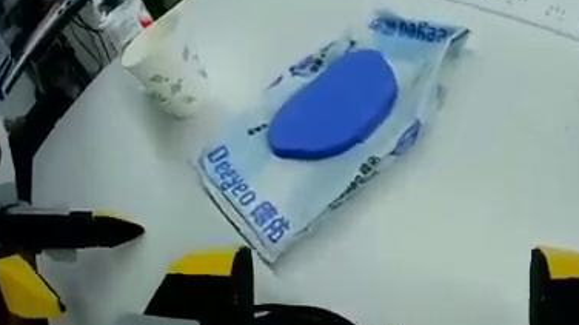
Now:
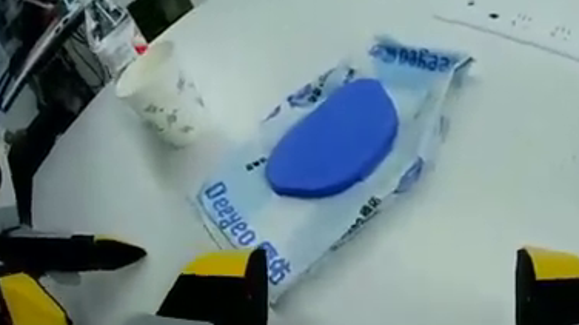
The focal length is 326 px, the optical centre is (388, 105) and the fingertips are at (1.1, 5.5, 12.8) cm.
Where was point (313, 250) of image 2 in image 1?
[312, 209]
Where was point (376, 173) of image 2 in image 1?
[375, 134]
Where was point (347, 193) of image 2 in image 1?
[346, 154]
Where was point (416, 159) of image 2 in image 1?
[414, 121]
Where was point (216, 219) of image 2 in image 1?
[217, 182]
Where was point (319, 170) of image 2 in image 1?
[319, 133]
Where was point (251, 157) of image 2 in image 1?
[253, 123]
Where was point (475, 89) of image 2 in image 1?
[471, 61]
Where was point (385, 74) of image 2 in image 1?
[385, 45]
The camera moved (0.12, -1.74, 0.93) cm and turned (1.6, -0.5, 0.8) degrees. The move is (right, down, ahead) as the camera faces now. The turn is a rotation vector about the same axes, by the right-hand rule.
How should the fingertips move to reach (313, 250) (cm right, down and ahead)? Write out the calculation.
In image 1: (312, 209)
Lens distortion: too large to triangulate
Depth by eye ≈ 17.7 cm
Right of the camera ≈ -4.5 cm
Down from the camera ≈ 8.6 cm
From the fingertips = (right, down, depth) - fingertips = (-4.5, 8.6, 17.7) - (1.1, 5.5, 12.8) = (-5.6, 3.1, 4.9) cm
Would the fingertips close on that exact spot? no
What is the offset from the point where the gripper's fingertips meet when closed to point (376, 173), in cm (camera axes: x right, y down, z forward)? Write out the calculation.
In image 1: (375, 134)
Lens distortion: small
Without the rotation = (375, 134) rotated by (-1.6, 0.5, -0.8) degrees = (378, 143)
Parallax in y = 143 - 173 = -30 px
Pixels from centre = 143 - 105 = 38 px
Depth = (focal length * move down - pixels from centre * move ahead) / parallax = (326 * (-1.74) - 38 * 0.93) / (-30) = (-567.24 - 35.34) / (-30) = -602.58 / (-30) = 20.1 cm
Right of the camera = (x - centre x) * depth / focal length = (376 - 388) * 20.1 / 326 = -0.7 cm
Down from the camera = (y - centre y) * depth / focal length = (173 - 105) * 20.1 / 326 = 4.2 cm
From the fingertips = (right, down, depth) - fingertips = (-0.7, 4.2, 20.1) - (1.1, 5.5, 12.8) = (-1.8, -1.3, 7.3) cm
Would the fingertips close on that exact spot? no
